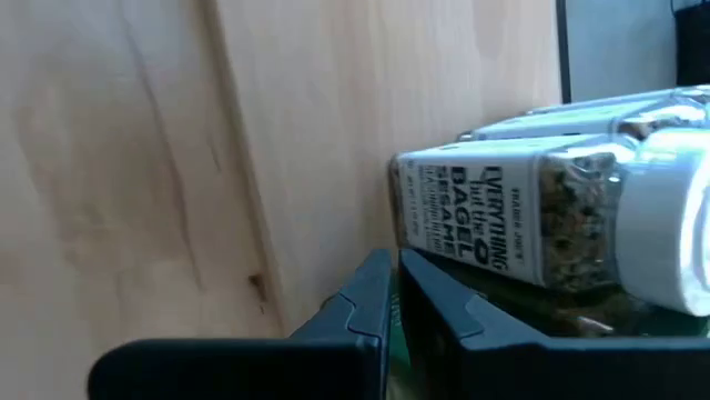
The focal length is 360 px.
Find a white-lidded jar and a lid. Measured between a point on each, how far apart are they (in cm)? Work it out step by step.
White-lidded jar: at (572, 212), depth: about 9.3 cm
Lid: at (663, 209), depth: about 7.5 cm
Difference in the image plane: about 0.9 cm
Depth difference = 9.3 - 7.5 = 1.8 cm
Straight-line distance = sqrt(difference in the image plane^2 + depth difference^2) = sqrt(0.9^2 + 1.8^2) = 2.0 cm
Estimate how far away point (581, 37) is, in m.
1.690
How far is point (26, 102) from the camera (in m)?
0.132
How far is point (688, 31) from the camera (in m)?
2.142
